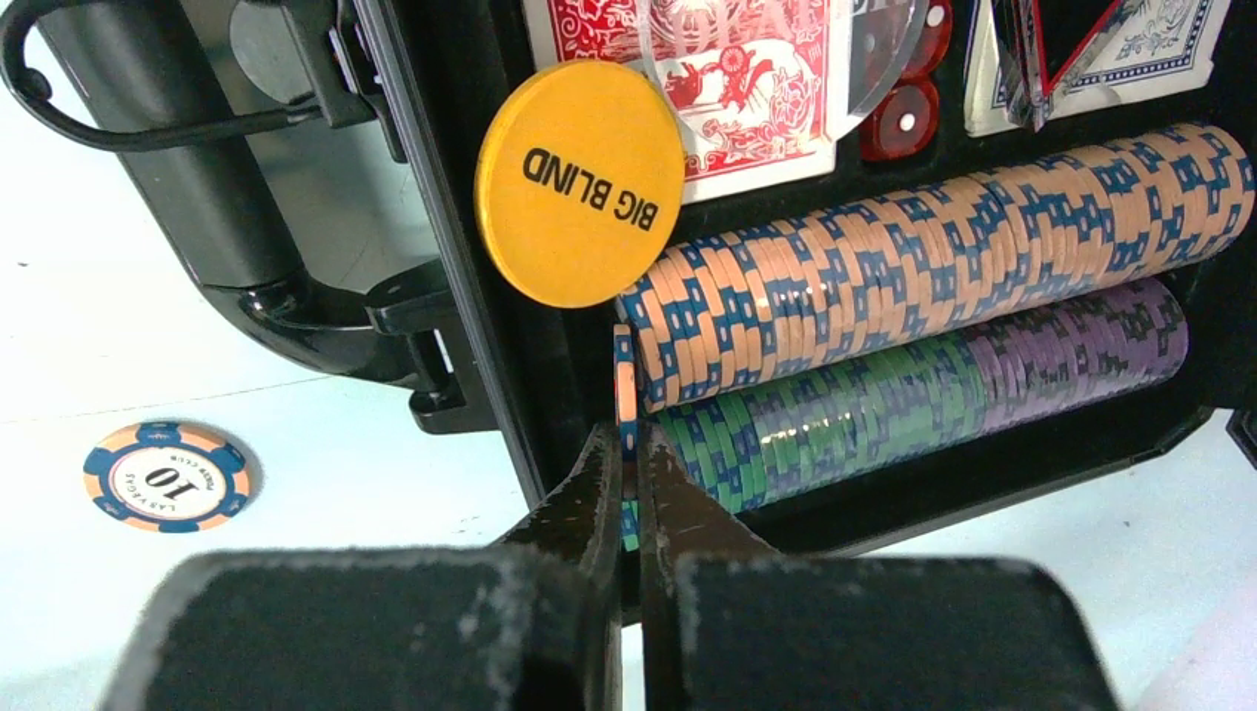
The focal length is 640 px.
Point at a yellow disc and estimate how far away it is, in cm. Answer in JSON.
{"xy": [583, 154], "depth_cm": 12.0}
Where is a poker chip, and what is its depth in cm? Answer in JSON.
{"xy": [168, 477], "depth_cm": 17.9}
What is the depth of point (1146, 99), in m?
0.162
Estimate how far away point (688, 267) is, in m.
0.145
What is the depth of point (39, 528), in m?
0.180
